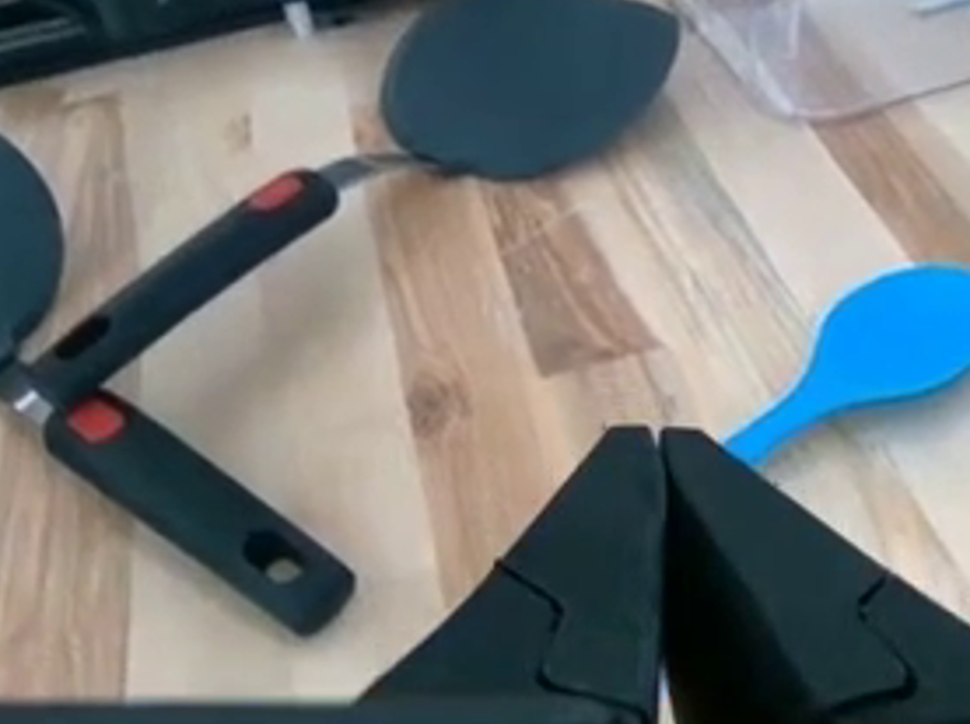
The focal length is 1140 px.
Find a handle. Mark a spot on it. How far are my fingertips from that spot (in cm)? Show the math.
Where the fingertips would meet: pixel (664, 477), depth ≈ 10.9 cm
Handle: pixel (117, 449), depth ≈ 33.5 cm
Forward = object depth - fingertip depth = 33.5 - 10.9 = 22.6 cm
Right of the fingertips ≈ -13.9 cm
Down from the fingertips ≈ 3.0 cm
Distance = sqrt(forward^2 + right^2 + down^2) = sqrt(22.6^2 + (-13.9)^2 + 3.0^2) = 26.7 cm
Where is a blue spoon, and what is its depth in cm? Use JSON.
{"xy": [912, 327], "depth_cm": 34.3}
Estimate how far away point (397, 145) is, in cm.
46.8
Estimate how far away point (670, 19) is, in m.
0.474
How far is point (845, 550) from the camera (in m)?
0.076
